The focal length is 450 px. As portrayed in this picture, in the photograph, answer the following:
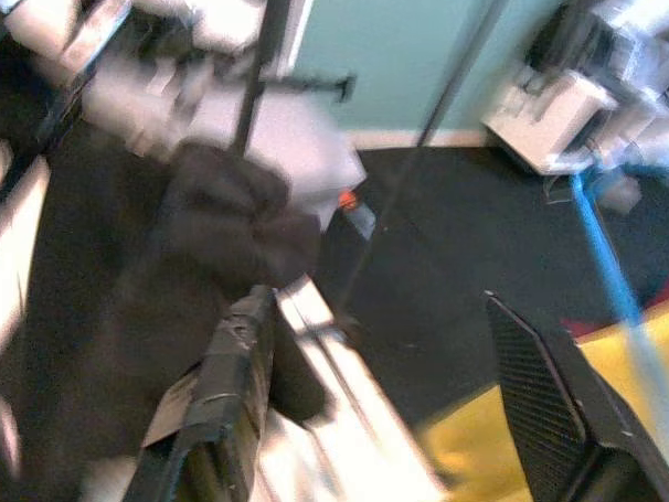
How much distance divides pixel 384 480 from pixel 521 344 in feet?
2.899

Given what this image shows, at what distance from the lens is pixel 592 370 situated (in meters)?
0.076

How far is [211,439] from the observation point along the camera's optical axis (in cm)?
6.8

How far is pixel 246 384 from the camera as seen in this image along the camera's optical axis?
0.078m

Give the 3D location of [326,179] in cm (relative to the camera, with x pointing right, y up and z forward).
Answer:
(-1.6, 14.9, 92.0)

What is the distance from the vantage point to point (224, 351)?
0.272 feet

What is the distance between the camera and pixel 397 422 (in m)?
0.927

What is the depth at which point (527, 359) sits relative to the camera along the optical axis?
86mm

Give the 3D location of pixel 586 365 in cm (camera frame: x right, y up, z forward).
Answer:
(4.4, -2.0, 7.7)

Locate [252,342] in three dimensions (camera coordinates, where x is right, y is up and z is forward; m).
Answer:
(-0.016, -0.018, 0.085)

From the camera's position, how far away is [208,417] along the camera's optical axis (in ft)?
0.229

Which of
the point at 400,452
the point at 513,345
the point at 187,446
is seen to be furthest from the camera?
the point at 400,452

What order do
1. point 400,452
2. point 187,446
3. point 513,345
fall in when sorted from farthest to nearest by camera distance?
point 400,452 → point 513,345 → point 187,446

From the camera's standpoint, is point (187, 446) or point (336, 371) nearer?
point (187, 446)

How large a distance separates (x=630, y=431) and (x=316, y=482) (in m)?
0.873

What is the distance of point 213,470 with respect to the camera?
70 mm

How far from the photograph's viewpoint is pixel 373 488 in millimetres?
848

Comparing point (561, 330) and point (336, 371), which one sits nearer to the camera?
point (561, 330)

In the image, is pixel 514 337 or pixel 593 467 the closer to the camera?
pixel 593 467

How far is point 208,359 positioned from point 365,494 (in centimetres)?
88.0

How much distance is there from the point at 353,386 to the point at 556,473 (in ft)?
3.054
